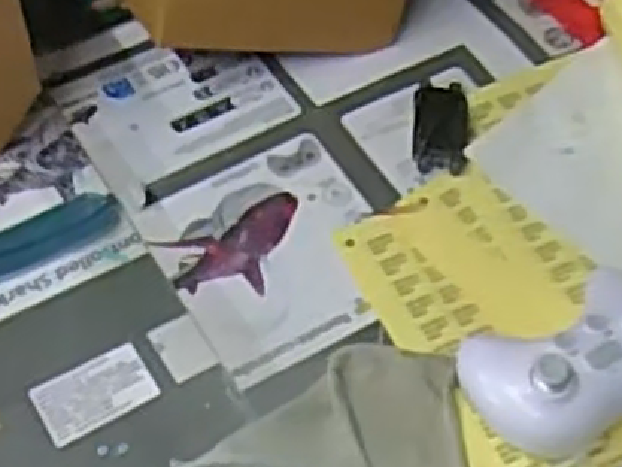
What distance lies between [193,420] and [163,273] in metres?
0.090

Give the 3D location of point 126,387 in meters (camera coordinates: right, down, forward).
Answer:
(-0.092, 0.077, 0.535)

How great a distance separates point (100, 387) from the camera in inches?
21.05

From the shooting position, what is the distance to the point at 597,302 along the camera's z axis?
0.534 metres

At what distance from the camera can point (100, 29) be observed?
2.312 feet

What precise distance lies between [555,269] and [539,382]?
4.23 inches

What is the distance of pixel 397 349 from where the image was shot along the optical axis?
53.5 centimetres

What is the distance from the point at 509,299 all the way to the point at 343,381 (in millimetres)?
103

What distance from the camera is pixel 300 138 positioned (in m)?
0.635

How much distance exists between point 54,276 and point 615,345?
295 mm

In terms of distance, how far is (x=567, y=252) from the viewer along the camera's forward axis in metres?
0.582

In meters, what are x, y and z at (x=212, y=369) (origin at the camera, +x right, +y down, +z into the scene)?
(-0.050, 0.069, 0.542)

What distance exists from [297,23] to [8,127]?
7.13 inches

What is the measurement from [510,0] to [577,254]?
0.723 ft

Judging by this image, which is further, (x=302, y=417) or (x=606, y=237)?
(x=606, y=237)

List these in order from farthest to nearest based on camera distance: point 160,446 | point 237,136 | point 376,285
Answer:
point 237,136
point 376,285
point 160,446

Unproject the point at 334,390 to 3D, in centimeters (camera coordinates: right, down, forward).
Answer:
(1.2, 7.7, 52.7)

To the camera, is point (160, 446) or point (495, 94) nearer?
point (160, 446)

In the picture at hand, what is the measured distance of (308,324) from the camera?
0.558 meters

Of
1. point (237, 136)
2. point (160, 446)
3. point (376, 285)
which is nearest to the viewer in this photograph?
point (160, 446)

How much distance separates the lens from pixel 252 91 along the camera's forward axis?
2.174 feet

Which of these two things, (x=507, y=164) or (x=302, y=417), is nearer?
(x=302, y=417)

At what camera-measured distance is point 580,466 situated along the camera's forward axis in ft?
1.644
